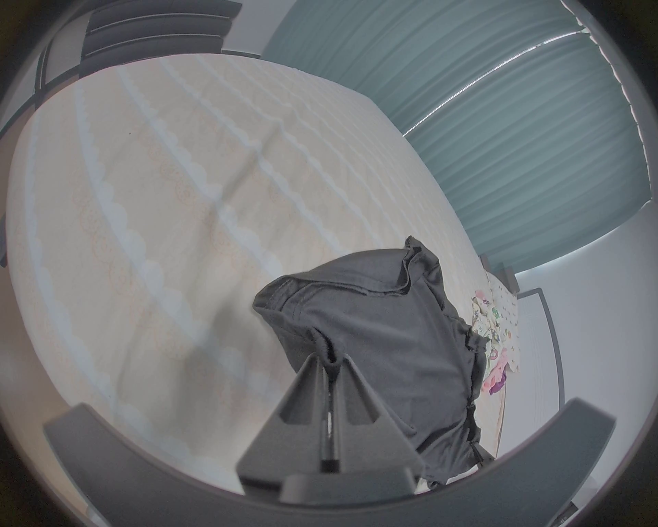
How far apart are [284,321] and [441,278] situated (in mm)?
316

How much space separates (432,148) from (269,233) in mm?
1564

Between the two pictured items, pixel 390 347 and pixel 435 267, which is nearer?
pixel 390 347

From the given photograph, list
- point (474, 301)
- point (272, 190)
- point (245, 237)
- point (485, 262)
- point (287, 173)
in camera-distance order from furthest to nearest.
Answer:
point (485, 262)
point (474, 301)
point (287, 173)
point (272, 190)
point (245, 237)

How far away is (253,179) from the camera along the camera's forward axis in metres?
0.164

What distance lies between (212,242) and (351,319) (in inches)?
5.54

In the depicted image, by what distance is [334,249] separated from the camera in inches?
7.90

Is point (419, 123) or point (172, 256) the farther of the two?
point (419, 123)

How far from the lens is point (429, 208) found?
0.540 m

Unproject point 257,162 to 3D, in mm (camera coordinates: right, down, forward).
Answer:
(-78, -111, 172)

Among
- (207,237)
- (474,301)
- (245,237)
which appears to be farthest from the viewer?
(474,301)

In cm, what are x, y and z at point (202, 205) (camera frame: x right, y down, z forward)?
(-10.4, -4.7, 12.3)

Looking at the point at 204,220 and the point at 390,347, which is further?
the point at 390,347

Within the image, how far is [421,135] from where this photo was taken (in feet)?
3.609

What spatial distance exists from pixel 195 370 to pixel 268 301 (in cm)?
7.2

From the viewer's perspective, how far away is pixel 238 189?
14.9 centimetres

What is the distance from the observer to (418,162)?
2.712ft

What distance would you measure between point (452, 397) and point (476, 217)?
1615mm

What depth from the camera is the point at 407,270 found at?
0.849ft

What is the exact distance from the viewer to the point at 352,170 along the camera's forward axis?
0.294 metres

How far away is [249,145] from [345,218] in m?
0.150

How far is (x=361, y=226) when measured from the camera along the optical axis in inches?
9.74

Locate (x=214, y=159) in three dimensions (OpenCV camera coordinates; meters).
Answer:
(-0.112, -0.102, 0.141)
